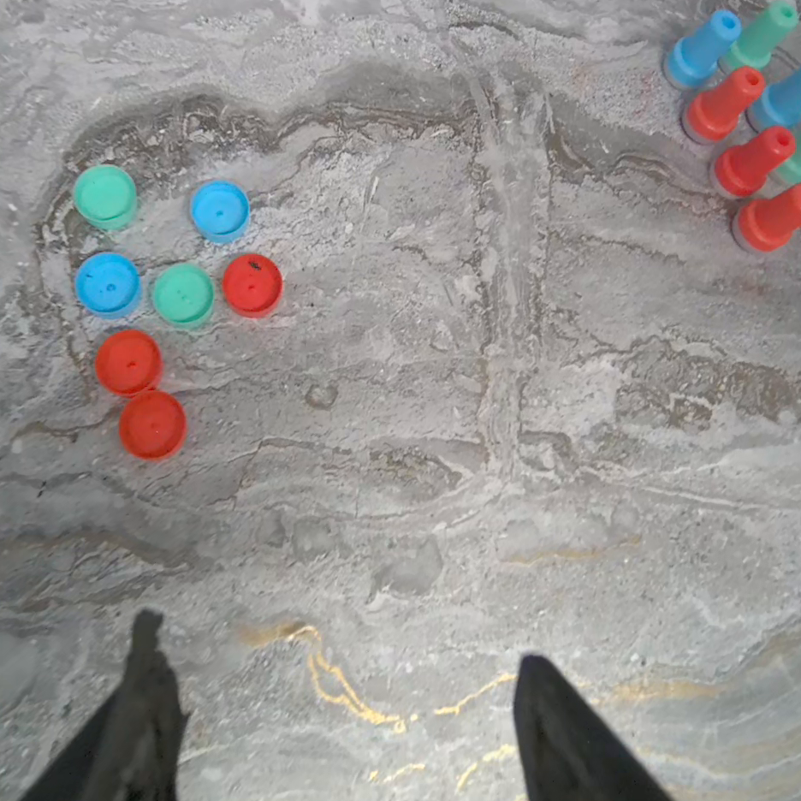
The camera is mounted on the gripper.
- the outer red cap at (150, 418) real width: 2.6 centimetres.
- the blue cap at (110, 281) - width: 2.7 centimetres.
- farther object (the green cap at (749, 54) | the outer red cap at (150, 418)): The green cap.
